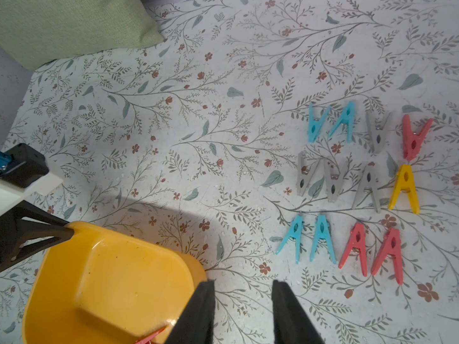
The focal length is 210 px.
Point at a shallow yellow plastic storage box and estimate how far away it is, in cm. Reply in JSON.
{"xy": [115, 286], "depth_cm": 33.4}
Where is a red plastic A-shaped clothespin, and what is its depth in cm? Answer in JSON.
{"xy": [412, 140], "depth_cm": 26.5}
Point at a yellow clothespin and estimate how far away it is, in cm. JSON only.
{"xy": [406, 184], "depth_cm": 25.5}
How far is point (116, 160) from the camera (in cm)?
41.1
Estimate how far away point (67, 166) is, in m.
0.441
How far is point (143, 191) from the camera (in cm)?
37.4
